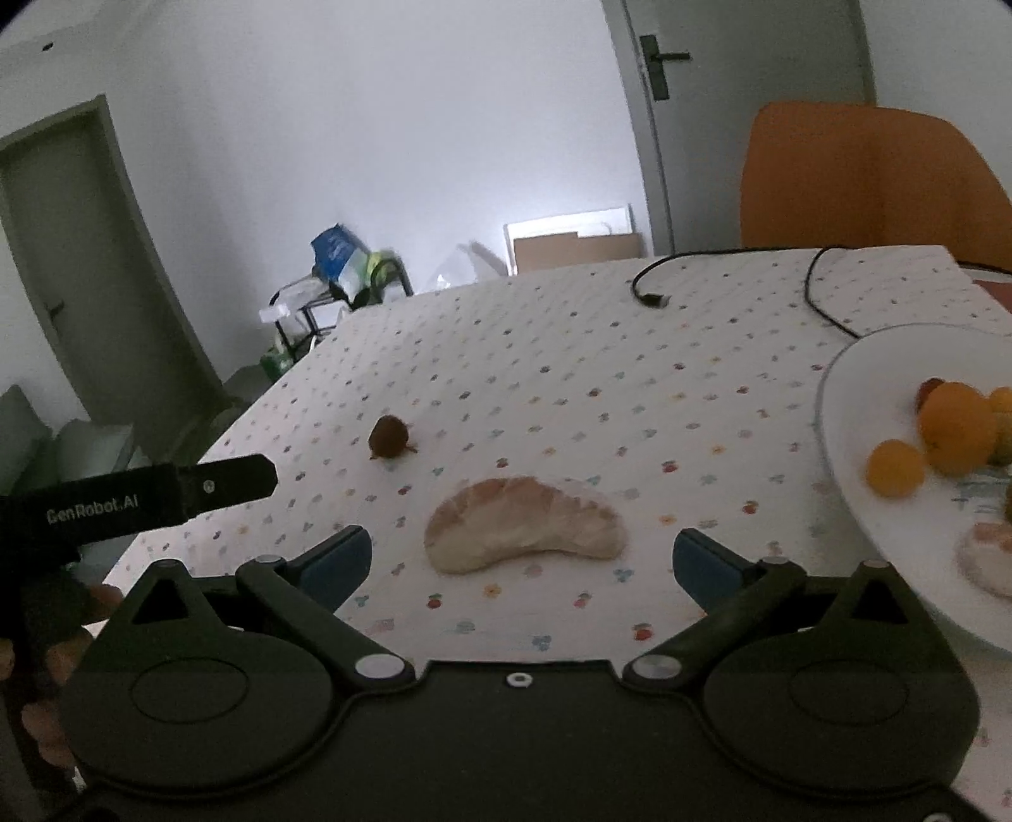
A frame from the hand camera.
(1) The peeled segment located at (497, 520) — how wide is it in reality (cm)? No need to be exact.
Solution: 3 cm
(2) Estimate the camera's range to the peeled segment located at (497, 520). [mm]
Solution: 197 mm
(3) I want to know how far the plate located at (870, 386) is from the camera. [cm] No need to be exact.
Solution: 18 cm
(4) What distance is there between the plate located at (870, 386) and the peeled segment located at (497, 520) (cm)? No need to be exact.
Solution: 19 cm
